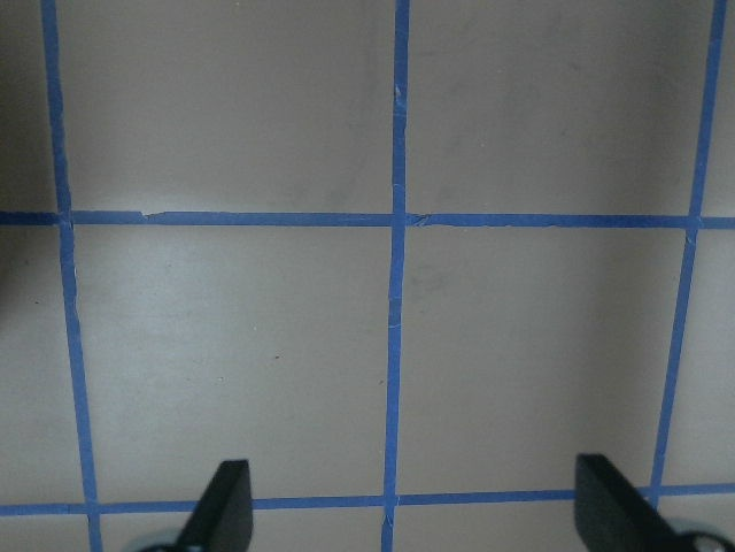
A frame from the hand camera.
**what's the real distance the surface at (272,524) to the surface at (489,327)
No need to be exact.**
~0.26 m

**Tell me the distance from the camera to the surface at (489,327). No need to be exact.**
~0.45 m

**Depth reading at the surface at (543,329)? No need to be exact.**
~0.46 m

